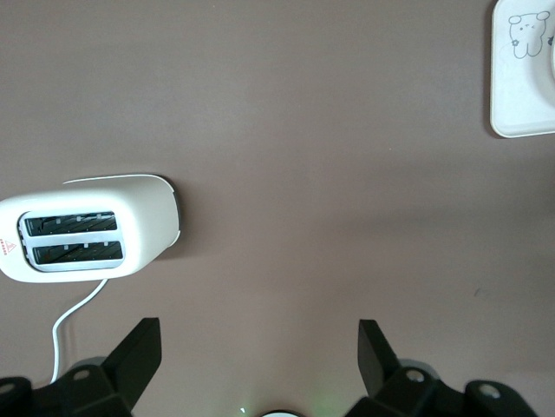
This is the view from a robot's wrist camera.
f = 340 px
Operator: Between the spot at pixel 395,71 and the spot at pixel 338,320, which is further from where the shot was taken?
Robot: The spot at pixel 338,320
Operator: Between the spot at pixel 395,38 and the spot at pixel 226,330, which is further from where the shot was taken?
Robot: The spot at pixel 226,330
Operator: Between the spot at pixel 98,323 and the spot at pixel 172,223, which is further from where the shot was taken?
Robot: The spot at pixel 98,323
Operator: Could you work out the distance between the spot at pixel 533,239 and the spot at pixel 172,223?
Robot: 62.9 cm
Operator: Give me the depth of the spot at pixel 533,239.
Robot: 59.0 cm
